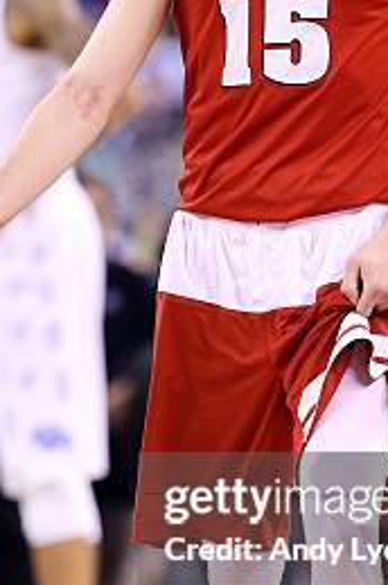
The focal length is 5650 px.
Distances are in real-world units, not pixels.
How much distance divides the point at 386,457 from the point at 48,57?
699cm

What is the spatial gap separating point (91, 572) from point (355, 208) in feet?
23.5

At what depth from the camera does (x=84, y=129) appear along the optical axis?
9205mm

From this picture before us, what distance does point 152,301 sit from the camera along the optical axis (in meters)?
21.0

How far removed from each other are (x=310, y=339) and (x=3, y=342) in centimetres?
717

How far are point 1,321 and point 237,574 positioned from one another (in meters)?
6.90

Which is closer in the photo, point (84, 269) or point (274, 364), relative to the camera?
point (274, 364)

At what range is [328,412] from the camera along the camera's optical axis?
344 inches

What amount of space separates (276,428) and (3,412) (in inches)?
277

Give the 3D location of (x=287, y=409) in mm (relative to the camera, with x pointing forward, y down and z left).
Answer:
(8991, 187, -149)

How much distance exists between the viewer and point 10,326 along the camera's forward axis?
16.0 metres

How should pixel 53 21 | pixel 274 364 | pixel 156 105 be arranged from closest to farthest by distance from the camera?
pixel 274 364, pixel 53 21, pixel 156 105

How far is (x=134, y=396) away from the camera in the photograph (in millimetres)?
21378

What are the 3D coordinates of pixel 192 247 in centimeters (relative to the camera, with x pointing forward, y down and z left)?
(913, -7, 0)

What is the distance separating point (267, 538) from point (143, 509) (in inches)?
9.9

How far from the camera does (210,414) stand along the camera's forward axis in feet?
29.6

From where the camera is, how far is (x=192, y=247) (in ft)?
30.0

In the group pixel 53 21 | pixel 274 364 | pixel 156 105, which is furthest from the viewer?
pixel 156 105

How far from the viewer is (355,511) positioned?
8819 mm

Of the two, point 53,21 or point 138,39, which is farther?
point 53,21

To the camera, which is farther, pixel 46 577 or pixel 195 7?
pixel 46 577

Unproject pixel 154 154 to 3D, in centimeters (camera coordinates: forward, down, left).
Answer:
(2371, -58, 17)

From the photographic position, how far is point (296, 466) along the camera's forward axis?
892 cm
